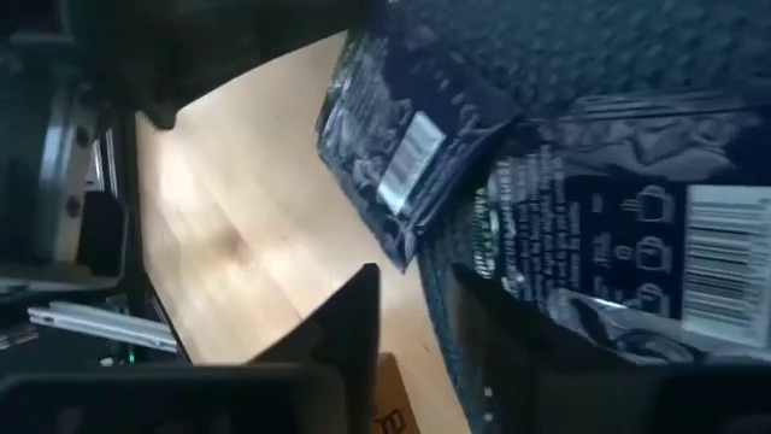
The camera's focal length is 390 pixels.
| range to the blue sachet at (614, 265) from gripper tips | 47 millimeters. |
